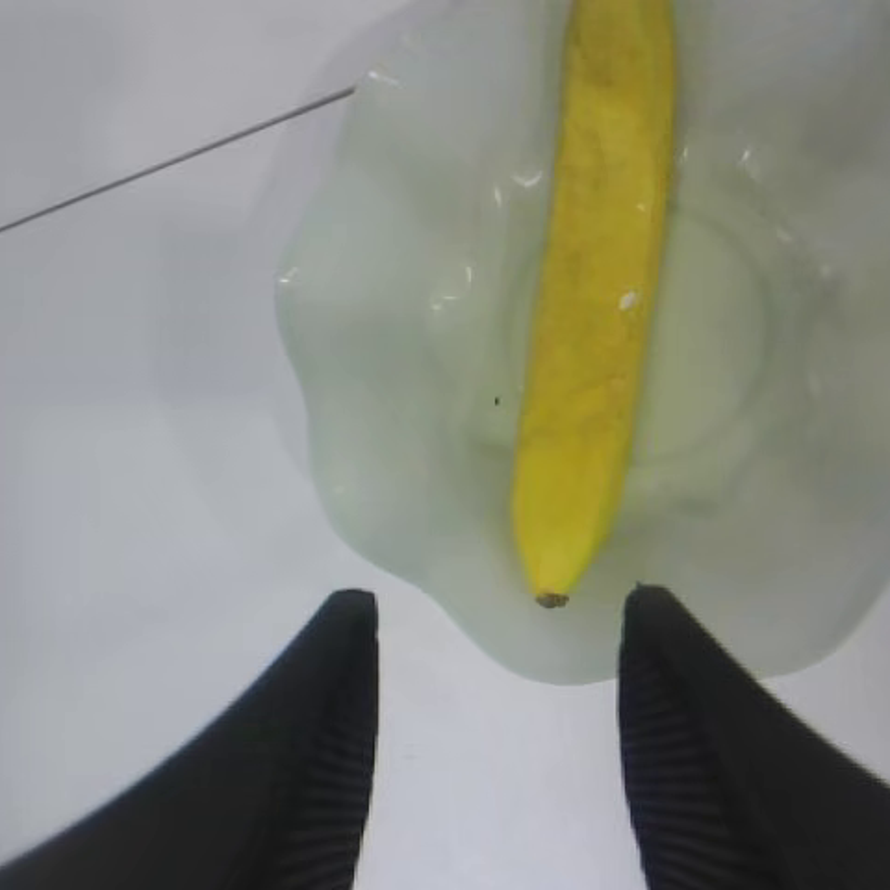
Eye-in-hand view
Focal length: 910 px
In the gripper's forward direction, the gap from the tips to the yellow banana at <594, 317> measures 17.6 centimeters.
Laterally, the yellow banana at <594, 317> lies away from the gripper tips by 3.1 centimeters to the right.
The separation between the fingertips and the pale green wavy plate at <851, 369> measures 21.3 centimeters.
